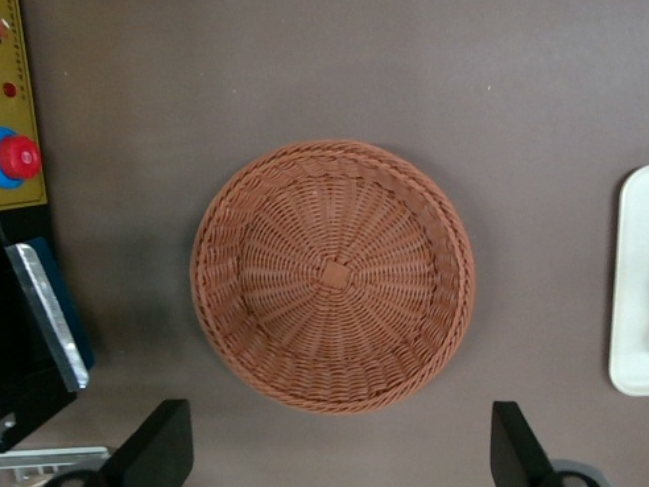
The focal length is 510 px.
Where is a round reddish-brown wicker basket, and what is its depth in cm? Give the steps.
Location: (331, 271)
Edges: (191, 277), (472, 277)
Span in pixels = 472 − 191 = 281 px
Actual span ≈ 28.8 cm
Distance from the camera = focal length × actual span / span in pixels = 510 × 28.8 / 281 = 52.3 cm
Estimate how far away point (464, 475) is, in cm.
63.3
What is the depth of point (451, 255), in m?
0.52
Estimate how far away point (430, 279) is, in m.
0.56
